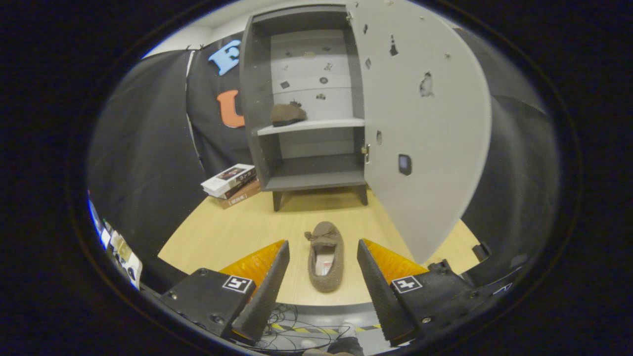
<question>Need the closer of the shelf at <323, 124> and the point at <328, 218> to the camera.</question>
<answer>the shelf at <323, 124></answer>
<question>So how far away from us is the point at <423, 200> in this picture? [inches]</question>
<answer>8.4 in</answer>
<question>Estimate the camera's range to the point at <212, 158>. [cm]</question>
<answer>88.9 cm</answer>
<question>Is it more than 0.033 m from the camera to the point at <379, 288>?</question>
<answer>yes</answer>
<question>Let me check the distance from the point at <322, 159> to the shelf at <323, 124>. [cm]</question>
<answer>25.4 cm</answer>
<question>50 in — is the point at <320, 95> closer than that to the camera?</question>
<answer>yes</answer>
